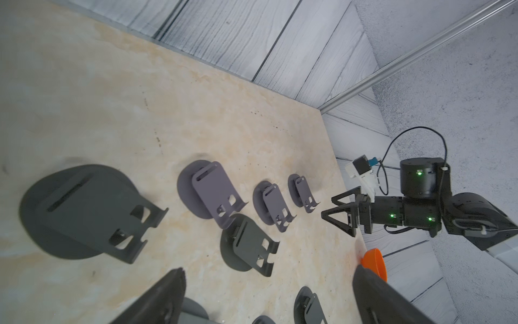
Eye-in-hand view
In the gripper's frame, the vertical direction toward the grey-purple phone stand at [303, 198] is down.
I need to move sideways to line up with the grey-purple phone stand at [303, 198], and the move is 9.5 centimeters to the right.
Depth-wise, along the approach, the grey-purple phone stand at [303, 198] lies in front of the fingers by 31.1 centimeters.
